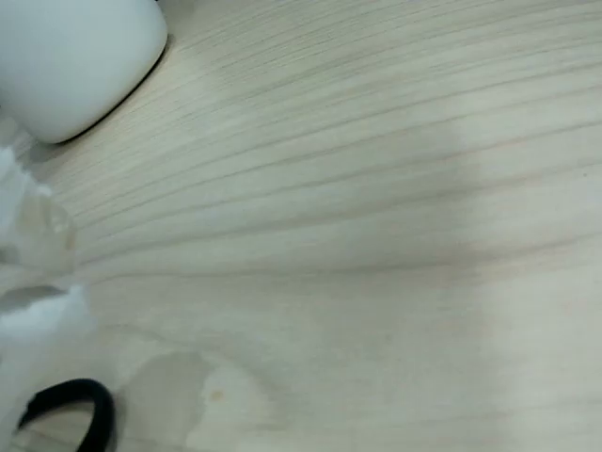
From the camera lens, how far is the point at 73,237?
5.59 inches

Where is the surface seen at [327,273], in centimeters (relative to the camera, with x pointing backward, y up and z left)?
(-8.7, -0.5, 0.0)

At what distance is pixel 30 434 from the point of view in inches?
3.75

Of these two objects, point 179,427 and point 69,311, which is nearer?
point 179,427

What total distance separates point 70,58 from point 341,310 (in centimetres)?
14.5

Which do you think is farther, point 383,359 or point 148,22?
point 148,22

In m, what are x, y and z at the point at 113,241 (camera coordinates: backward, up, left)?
(-0.128, -0.001, 0.052)

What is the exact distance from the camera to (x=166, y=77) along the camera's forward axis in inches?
7.42

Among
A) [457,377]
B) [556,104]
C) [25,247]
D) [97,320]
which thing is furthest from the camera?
[25,247]

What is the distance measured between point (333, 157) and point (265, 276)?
2.7 centimetres

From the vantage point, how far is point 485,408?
61 millimetres

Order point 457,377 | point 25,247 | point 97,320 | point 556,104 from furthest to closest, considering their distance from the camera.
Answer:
point 25,247 > point 97,320 > point 556,104 > point 457,377

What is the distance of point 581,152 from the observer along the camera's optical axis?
0.08 m

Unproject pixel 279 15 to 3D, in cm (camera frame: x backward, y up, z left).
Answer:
(-17.4, 7.5, 1.6)

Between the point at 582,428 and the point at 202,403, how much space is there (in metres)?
0.06

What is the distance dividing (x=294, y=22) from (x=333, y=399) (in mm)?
127

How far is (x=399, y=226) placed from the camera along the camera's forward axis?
8.6 centimetres

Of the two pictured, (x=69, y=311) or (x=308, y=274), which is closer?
(x=308, y=274)

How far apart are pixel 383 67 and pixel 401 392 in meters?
0.08

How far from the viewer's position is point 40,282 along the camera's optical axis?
13.5cm

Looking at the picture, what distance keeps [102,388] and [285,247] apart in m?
0.04

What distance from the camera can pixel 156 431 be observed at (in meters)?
0.08

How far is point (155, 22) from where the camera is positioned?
19.6 cm
